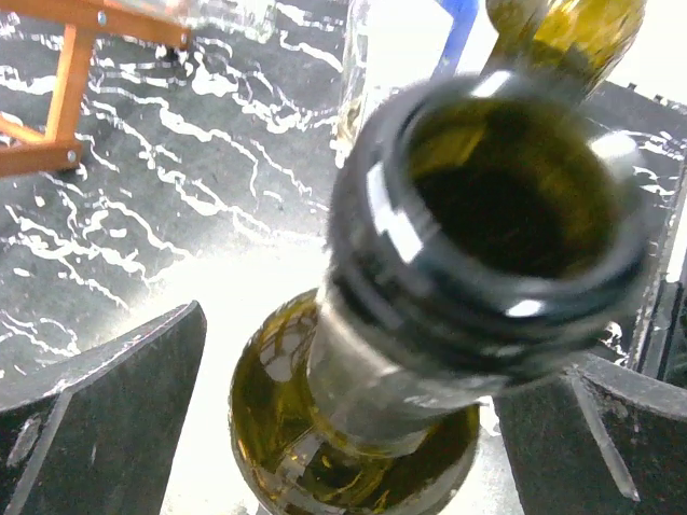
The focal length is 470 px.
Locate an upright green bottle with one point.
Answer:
(502, 214)

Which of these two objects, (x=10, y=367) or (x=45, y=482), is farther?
(x=10, y=367)

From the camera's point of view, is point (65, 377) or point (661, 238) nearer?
point (65, 377)

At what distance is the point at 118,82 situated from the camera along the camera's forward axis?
414mm

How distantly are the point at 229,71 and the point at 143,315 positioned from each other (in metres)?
0.240

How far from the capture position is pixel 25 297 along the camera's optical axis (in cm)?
32.1

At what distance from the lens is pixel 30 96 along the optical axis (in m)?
0.398

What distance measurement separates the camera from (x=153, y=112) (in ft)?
1.322

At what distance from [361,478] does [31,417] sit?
0.235 feet

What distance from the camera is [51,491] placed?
0.246 ft

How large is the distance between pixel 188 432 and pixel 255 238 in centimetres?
14.4

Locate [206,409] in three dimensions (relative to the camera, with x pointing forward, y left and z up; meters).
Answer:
(0.300, 0.088, -0.099)

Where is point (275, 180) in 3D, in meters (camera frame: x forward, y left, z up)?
(0.384, 0.056, 0.063)

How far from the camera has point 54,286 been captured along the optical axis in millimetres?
327

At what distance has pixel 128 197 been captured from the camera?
36.4 cm

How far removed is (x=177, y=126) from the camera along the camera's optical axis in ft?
1.307

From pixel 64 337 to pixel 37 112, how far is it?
0.205 metres

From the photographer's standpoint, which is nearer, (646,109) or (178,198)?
(178,198)
